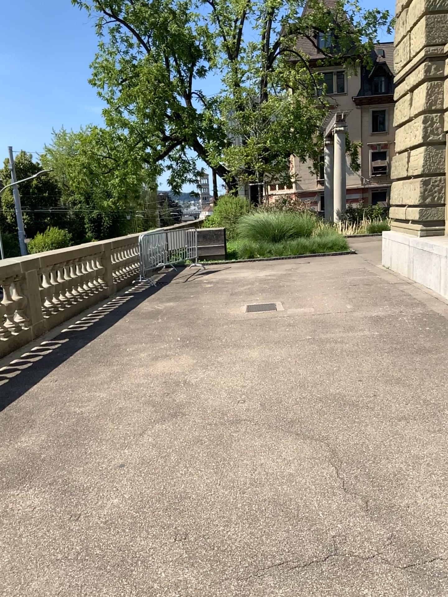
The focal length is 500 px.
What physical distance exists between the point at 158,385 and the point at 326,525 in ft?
7.76

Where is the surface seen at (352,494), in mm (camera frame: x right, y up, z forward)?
(670, -1049, 2580)

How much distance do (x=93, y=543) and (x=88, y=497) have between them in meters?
0.43

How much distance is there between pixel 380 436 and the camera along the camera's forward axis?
10.3ft

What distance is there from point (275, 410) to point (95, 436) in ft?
4.30

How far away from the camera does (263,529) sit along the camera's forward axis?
7.77ft

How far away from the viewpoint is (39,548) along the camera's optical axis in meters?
2.38

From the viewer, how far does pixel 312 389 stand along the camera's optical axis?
4.02 meters

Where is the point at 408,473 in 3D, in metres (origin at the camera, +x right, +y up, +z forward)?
(1.01, -0.99, 2.71)

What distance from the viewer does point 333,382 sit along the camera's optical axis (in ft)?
13.5

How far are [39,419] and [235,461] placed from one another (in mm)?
1766

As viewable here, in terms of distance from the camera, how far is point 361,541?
7.32 ft

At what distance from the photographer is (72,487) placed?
2910 mm

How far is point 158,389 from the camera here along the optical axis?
434 centimetres

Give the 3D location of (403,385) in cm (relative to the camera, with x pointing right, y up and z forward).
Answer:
(142, -73, 391)

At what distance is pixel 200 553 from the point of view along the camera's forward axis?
2244 mm
